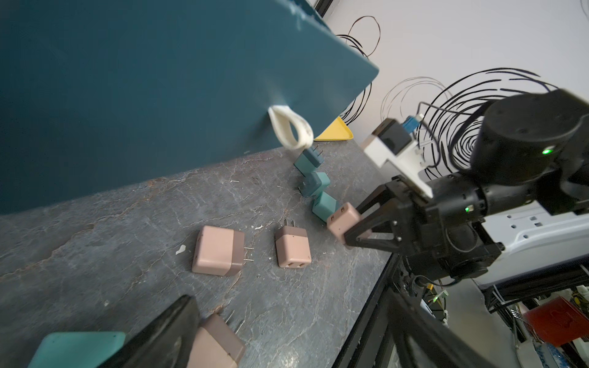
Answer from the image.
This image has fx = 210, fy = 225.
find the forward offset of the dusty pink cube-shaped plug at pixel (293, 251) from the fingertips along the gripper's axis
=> 13.5 cm from the fingertips.
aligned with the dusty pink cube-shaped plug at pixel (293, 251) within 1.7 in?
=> No
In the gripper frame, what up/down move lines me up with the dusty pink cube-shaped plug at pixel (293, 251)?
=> The gripper should go 9.8 cm down.
